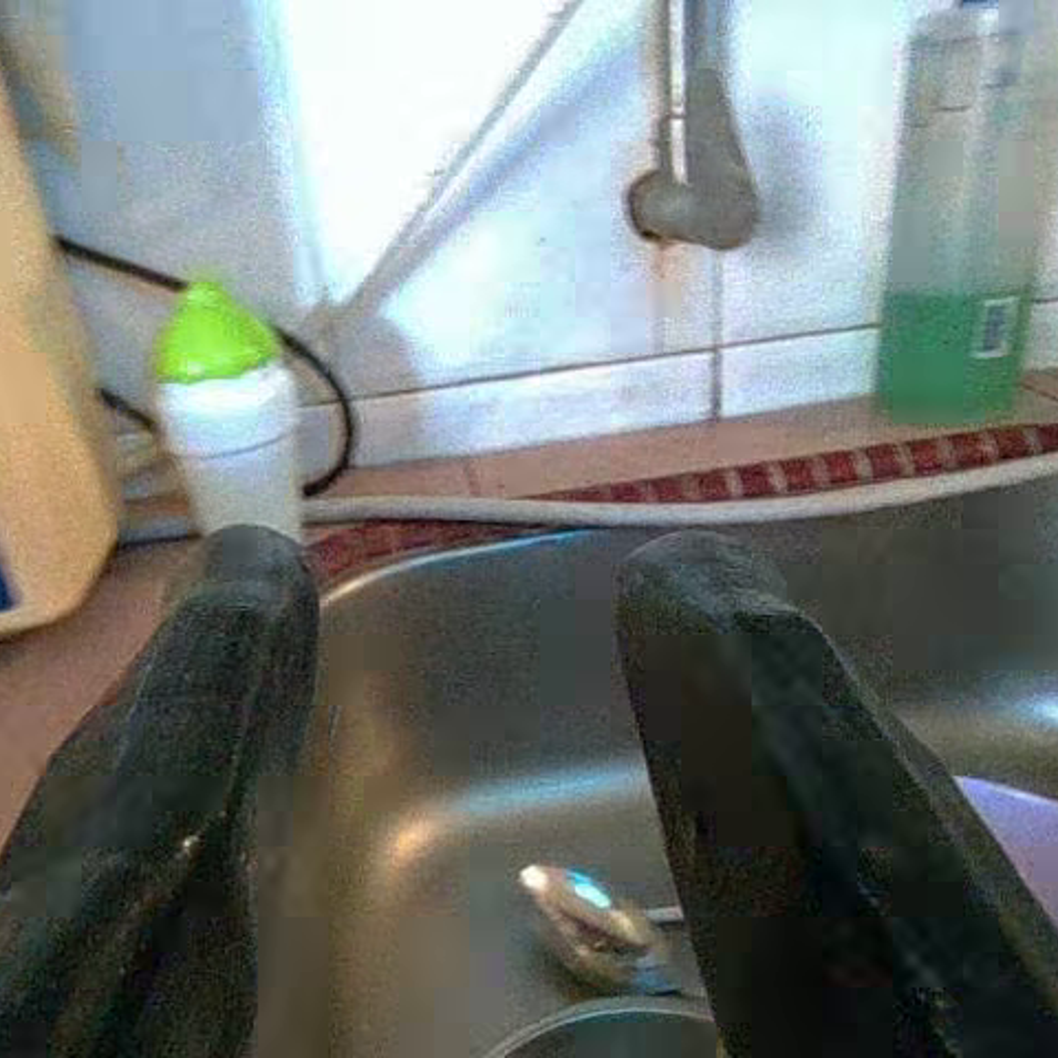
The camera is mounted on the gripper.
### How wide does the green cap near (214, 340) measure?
approx. 40 millimeters

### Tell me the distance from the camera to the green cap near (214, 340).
approx. 320 millimeters

